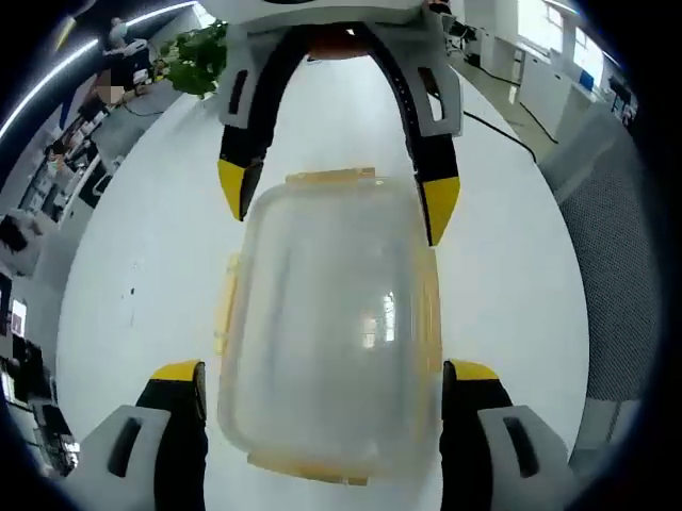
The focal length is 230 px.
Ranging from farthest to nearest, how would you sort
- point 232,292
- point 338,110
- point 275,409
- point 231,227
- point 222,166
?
point 338,110 > point 231,227 > point 232,292 > point 275,409 > point 222,166

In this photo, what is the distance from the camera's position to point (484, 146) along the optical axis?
0.233m

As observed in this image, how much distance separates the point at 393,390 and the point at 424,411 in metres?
0.031

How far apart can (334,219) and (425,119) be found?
5.61 inches

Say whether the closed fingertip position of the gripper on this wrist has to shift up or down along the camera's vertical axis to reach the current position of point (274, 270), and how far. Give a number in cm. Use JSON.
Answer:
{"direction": "up", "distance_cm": 3.9}

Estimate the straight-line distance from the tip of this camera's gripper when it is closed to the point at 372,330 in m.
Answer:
0.050

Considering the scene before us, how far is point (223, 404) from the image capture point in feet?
0.506

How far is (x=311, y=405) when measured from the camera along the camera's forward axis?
14.5 cm

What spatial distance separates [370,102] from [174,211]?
1.182ft

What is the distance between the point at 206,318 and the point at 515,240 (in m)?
0.322

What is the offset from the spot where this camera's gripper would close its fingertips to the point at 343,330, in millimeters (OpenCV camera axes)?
(9, 5, 43)

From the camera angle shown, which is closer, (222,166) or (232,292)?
(222,166)

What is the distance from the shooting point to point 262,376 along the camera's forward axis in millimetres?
161

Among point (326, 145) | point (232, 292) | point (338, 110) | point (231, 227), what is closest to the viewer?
point (232, 292)

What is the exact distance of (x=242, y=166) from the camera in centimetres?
11.6

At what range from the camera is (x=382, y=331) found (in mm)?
162

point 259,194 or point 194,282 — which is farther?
point 259,194

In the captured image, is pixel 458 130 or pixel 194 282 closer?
pixel 458 130

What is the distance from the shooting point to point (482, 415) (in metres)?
0.051

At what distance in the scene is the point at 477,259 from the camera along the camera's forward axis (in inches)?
6.88

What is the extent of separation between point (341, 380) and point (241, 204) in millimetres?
142

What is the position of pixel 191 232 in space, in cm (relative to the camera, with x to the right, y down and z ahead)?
(-18.8, -3.3, 25.1)

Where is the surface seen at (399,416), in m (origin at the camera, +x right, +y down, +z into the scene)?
(0.046, 0.115, 0.130)

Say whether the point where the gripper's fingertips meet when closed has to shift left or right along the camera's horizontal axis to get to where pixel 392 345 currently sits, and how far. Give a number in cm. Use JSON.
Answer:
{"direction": "right", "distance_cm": 4.5}

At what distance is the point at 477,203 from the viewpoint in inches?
7.80

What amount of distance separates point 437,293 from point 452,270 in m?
0.025

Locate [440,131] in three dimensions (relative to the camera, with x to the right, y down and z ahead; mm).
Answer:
(50, -60, 87)
